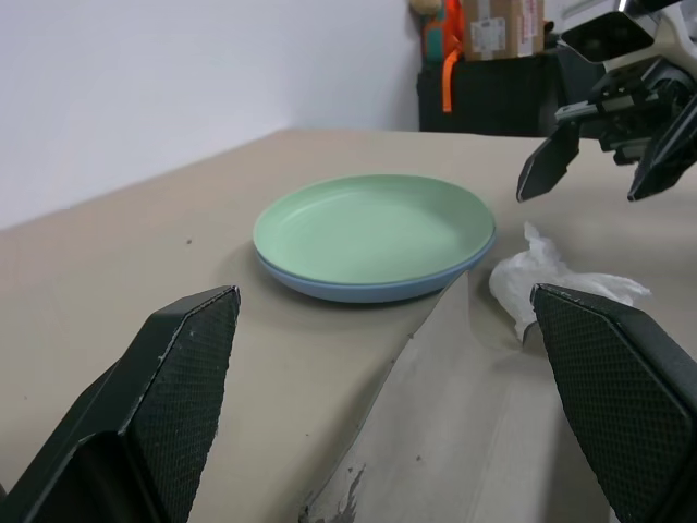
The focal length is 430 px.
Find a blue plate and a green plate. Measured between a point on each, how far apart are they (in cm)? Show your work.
Blue plate: at (359, 289), depth ≈ 26.3 cm
Green plate: at (371, 224), depth ≈ 37.7 cm
Difference in the image plane ≈ 5.1 cm
Depth difference = 37.7 - 26.3 = 11.4 cm
Total distance = √(difference in the image plane² + depth difference²) = √(5.1² + 11.4²) = 12.5 cm
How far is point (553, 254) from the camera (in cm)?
26.2
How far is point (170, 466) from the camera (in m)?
0.066
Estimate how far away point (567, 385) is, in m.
0.087
